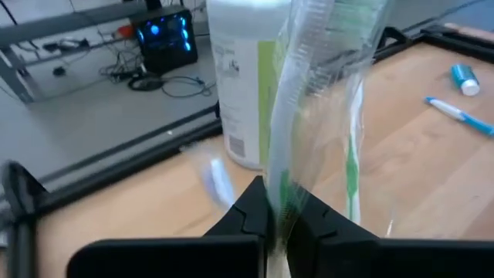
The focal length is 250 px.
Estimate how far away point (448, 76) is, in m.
0.497
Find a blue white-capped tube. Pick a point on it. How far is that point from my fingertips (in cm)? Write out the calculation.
Where the fingertips would meet: at (272, 185), depth ≈ 11.0 cm
Blue white-capped tube: at (465, 79), depth ≈ 45.4 cm
Ahead = object depth - fingertip depth = 45.4 - 11.0 = 34.4 cm
Right of the fingertips ≈ 38.8 cm
Down from the fingertips ≈ -13.2 cm
Straight-line distance = √(ahead² + right² + down²) = √(34.4² + 38.8² + (-13.2)²) = 53.5 cm
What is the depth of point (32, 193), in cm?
30.9
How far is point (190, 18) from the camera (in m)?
2.267
